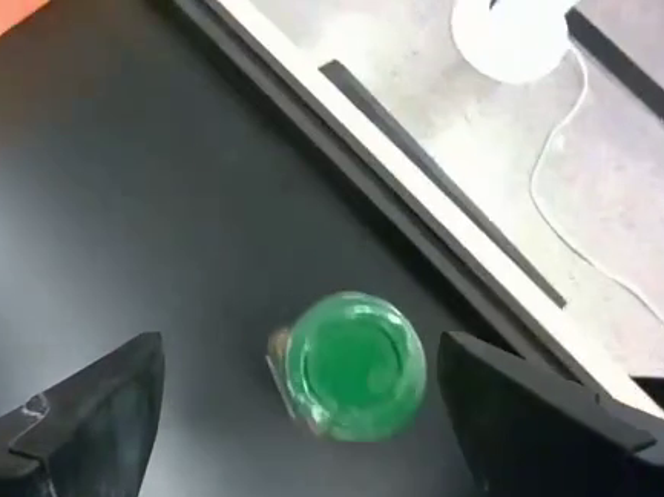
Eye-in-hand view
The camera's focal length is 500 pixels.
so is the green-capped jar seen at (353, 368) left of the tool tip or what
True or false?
false

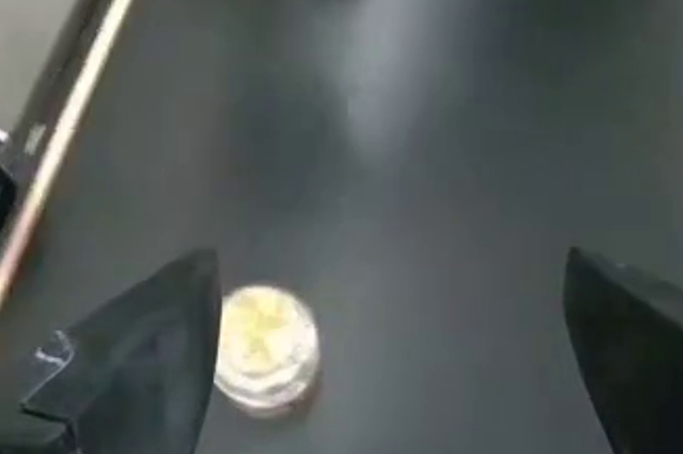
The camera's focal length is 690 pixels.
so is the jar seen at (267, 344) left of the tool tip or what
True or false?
true

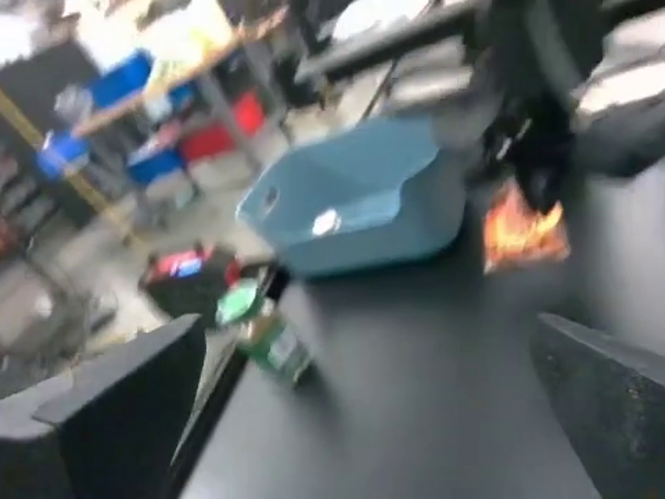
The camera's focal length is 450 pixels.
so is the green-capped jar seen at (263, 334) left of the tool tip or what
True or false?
true

